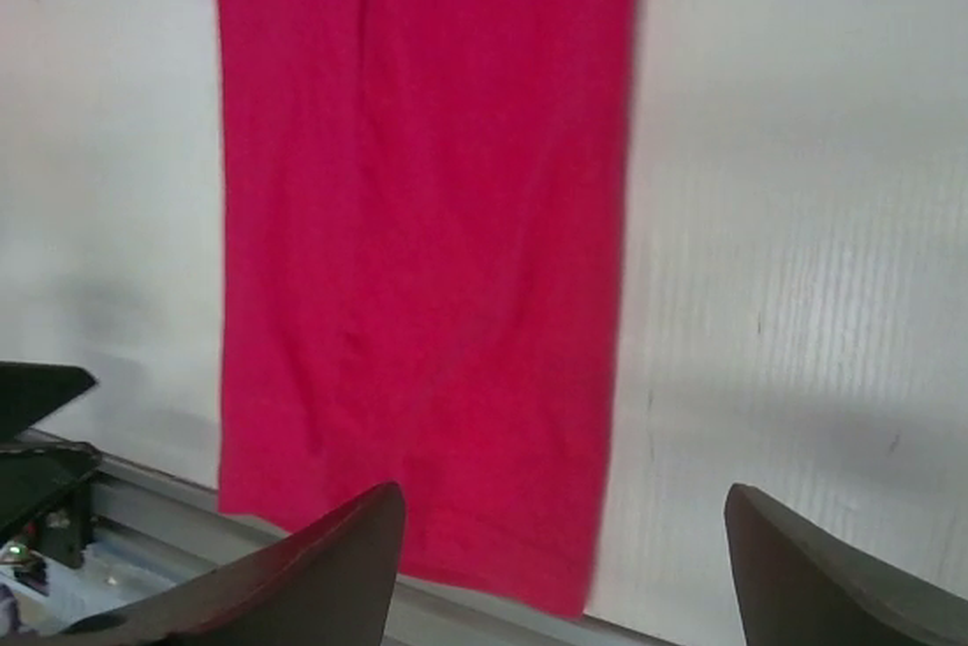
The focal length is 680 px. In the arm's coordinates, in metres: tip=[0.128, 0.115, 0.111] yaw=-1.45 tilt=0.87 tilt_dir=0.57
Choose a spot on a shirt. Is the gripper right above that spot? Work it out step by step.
Shirt: pixel (423, 273)
Going straight down, the gripper lands at: (707, 433)
Gap right in the image ~ -0.121 m
Gap up in the image ~ 0.062 m
Image right, in the arm's axes = (cos(yaw), sin(yaw)) = (cos(-1.45), sin(-1.45)) = (0.121, -0.993)
Image up, in the arm's axes = (-sin(yaw), cos(yaw)) = (0.993, 0.121)
Move = gap right * image right + gap up * image up = -0.121 * (0.121, -0.993) + 0.062 * (0.993, 0.121) = (0.047, 0.128) m
Goal = tip + move = (0.128, 0.115) + (0.047, 0.128) = (0.175, 0.243) m
Distance to move = sqrt(0.047**2 + 0.128**2) = 0.136 m
Lined up (within 0.02 m)? 0.136 >= 0.02, so no
